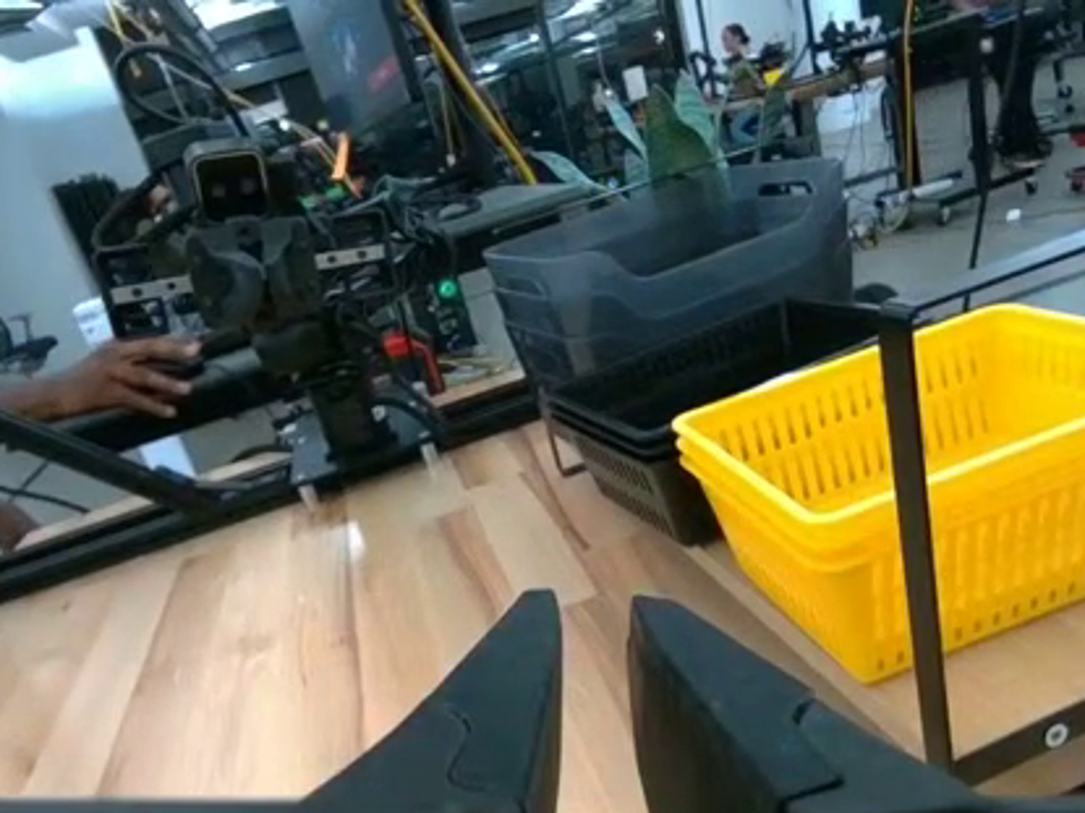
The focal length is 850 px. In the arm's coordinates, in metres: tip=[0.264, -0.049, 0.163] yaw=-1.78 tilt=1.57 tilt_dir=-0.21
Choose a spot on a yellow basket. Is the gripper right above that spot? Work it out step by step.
Yellow basket: pixel (1083, 440)
Spot straight below the gripper: below the picture
Error right in the picture ≈ 0.163 m
Error up in the picture ≈ 0.175 m
Picture right, in the arm's axes = (cos(yaw), sin(yaw)) = (cos(-1.78), sin(-1.78)) = (-0.208, -0.978)
Picture up, in the arm's axes = (-sin(yaw), cos(yaw)) = (0.978, -0.208)
Move = error right · picture right + error up · picture up = 0.163 · (-0.208, -0.978) + 0.175 · (0.978, -0.208) = (0.137, -0.196) m
New position = tip + move = (0.264, -0.049) + (0.137, -0.196) = (0.401, -0.245) m
Length of the move = √(0.137² + (-0.196)²) = 0.239 m
Lined up (within 0.02 m)? 0.239 ≥ 0.02, so no
